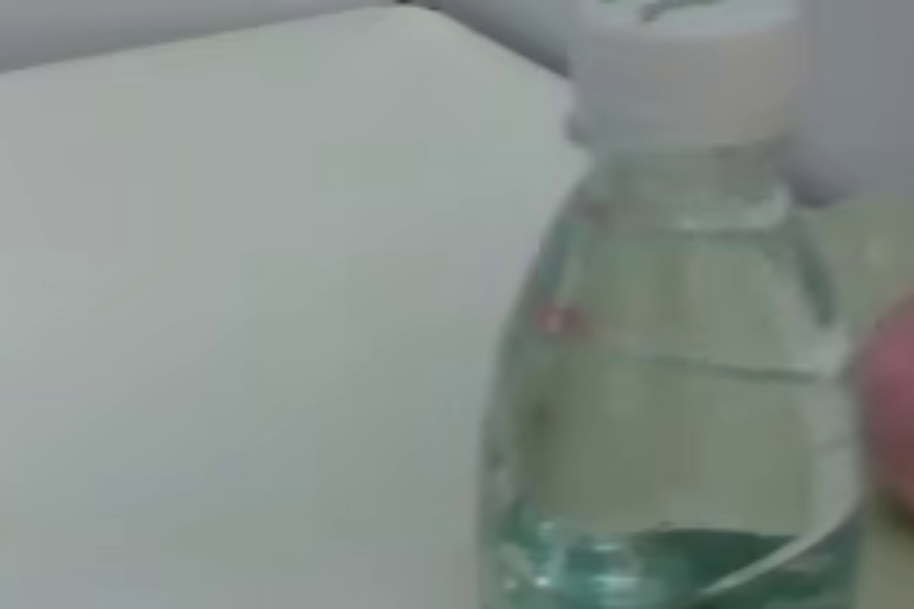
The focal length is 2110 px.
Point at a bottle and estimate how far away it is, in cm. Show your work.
Pixel: (670, 474)
Edges: (480, 516), (854, 536)
Span in the image = √((854 − 480)² + (536 − 516)²) = 375 px
Physical span ≈ 5.6 cm
Depth = focal length × physical span ÷ span in the image = 2110 × 5.6 ÷ 375 = 31.5 cm
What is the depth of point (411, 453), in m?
0.56
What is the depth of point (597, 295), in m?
0.31
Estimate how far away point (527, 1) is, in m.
0.86
